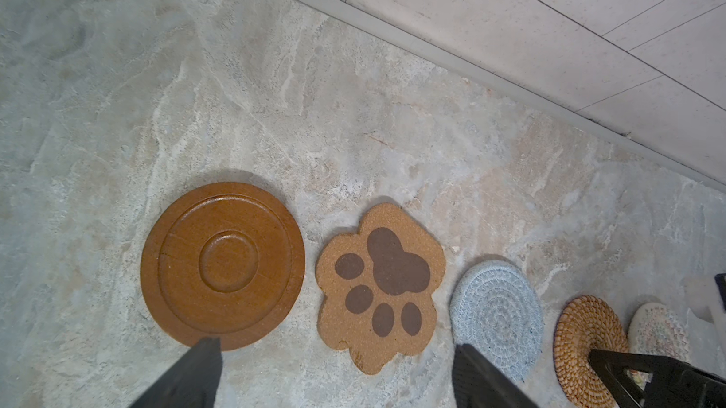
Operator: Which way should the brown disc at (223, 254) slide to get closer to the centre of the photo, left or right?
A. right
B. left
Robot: A. right
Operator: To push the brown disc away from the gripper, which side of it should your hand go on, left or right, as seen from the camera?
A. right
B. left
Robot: A. right
